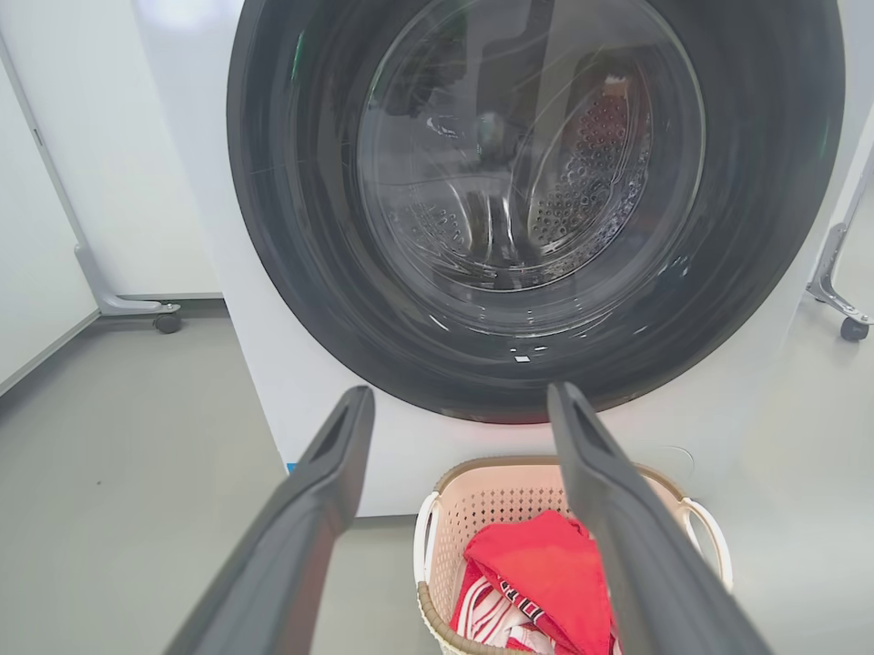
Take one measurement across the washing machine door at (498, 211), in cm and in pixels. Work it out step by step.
True span: about 44.6 cm
Opposite edges: (241, 211), (818, 211)
Span in the image = 818 - 241 = 577 px
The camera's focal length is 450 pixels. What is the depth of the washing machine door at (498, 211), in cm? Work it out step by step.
Depth = focal length * true span / span in the image = 450 * 44.6 / 577 = 34.8 cm
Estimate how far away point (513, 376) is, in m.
0.429
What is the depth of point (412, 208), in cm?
41.4
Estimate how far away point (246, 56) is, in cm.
30.2
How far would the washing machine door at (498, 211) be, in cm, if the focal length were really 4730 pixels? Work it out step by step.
Depth = focal length * true span / span in the image = 4730 * 44.6 / 577 = 365.6 cm
